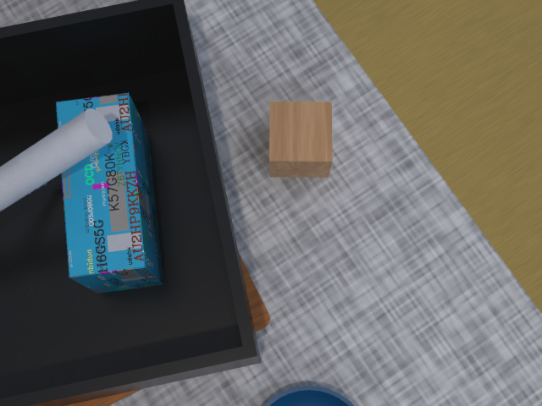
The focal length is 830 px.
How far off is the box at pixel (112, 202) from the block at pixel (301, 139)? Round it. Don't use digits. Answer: fifteen centimetres
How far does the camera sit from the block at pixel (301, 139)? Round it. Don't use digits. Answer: sixty-four centimetres
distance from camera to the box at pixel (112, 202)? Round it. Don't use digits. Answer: fifty-eight centimetres
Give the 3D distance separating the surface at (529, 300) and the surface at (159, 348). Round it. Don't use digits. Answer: twenty-nine centimetres
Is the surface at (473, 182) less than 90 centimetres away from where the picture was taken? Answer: no
